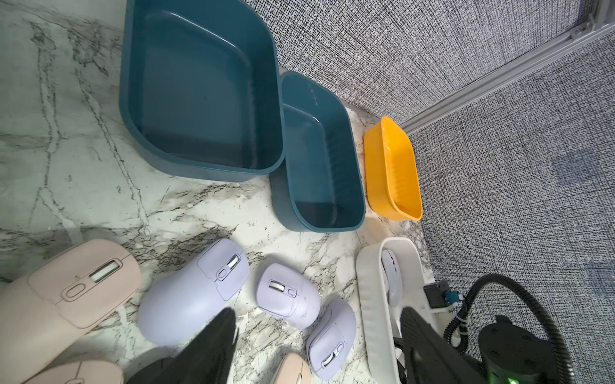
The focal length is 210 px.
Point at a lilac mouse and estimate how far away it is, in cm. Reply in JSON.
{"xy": [332, 338], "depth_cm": 29.8}
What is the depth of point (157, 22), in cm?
26.9
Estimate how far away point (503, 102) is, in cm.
58.7
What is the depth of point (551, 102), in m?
0.521
